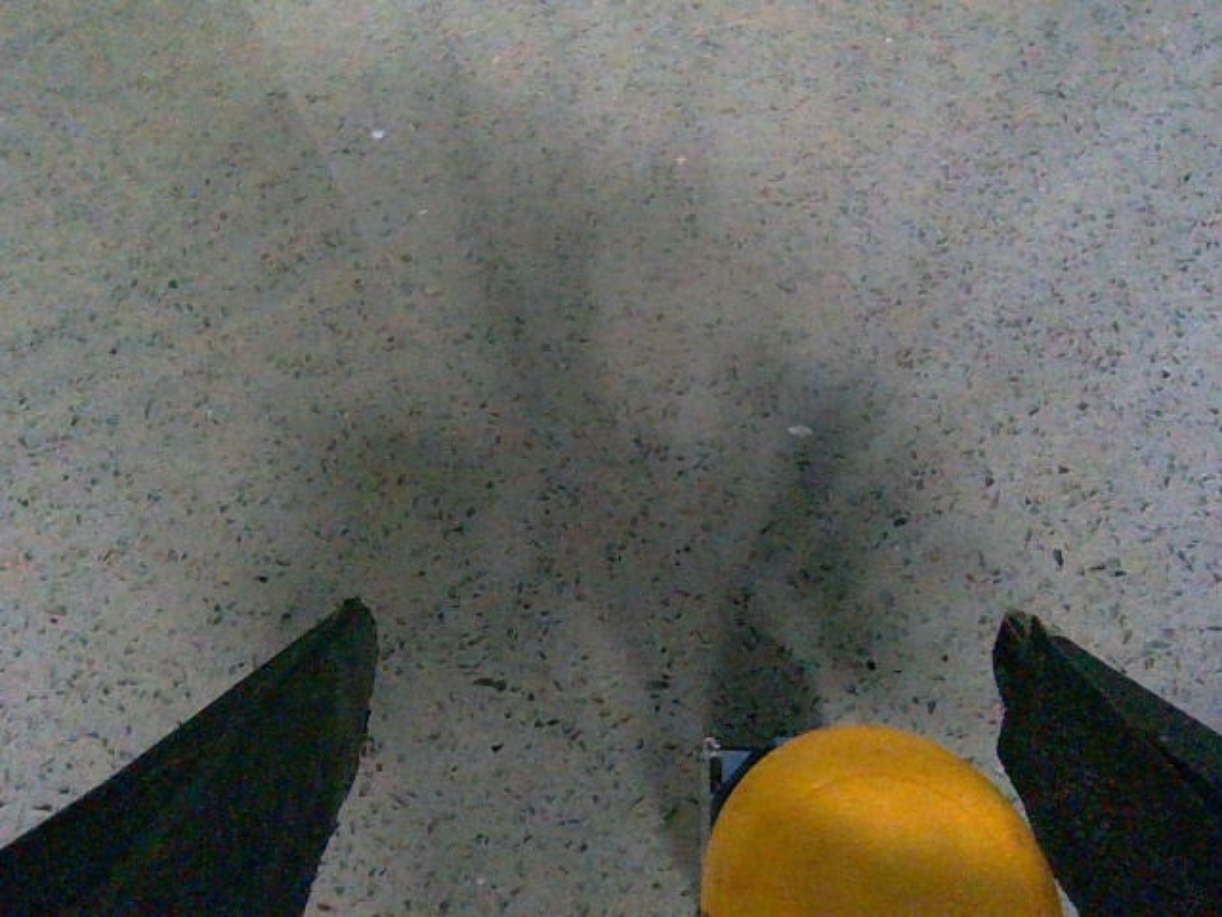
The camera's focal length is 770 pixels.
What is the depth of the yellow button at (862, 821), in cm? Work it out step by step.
Real span ≈ 3.0 cm
Edge pixels: (711, 821), (1028, 821)
Span in pixels = 1028 − 711 = 317 px
Depth = focal length × real span ÷ span in pixels = 770 × 3.0 ÷ 317 = 7.3 cm
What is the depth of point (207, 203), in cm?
22.0
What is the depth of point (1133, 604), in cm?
15.1
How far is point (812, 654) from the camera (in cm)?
15.1
